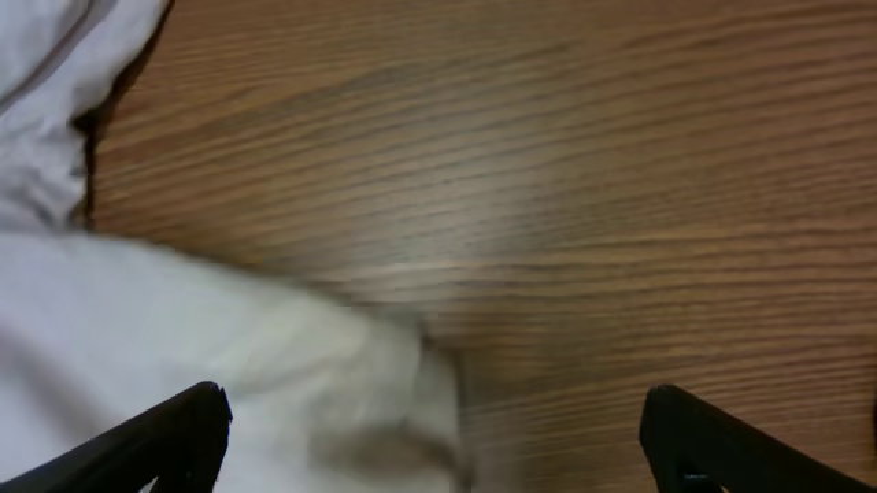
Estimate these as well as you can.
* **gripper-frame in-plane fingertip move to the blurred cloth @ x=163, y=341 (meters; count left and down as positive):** (+0.16, +0.09)
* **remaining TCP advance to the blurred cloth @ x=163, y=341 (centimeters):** 15
